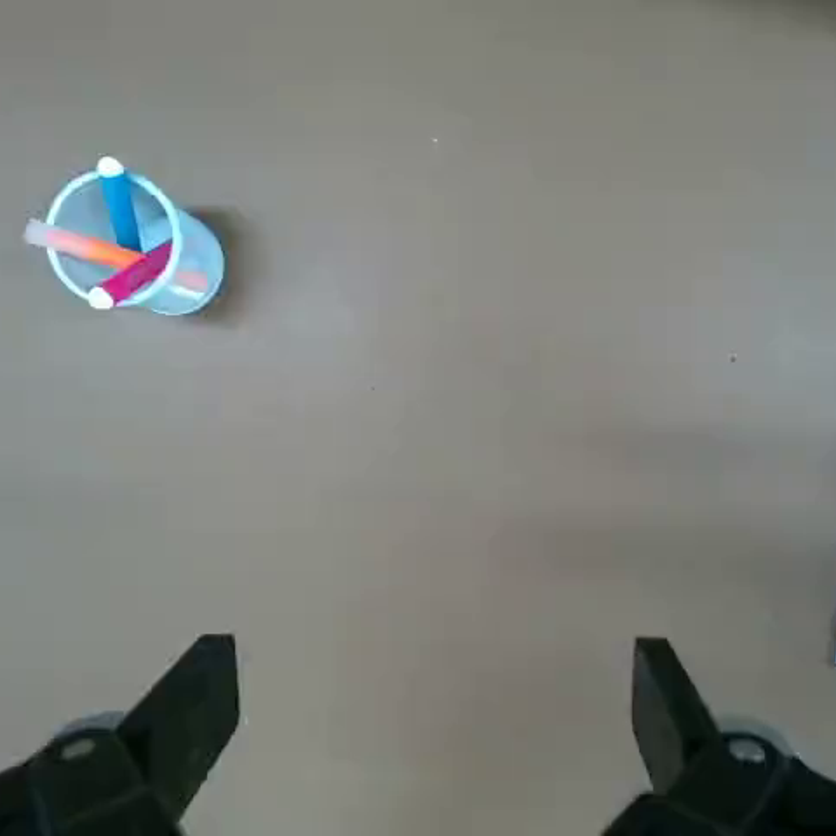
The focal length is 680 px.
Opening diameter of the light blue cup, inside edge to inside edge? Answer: 3 in
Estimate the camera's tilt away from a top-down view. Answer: 5°
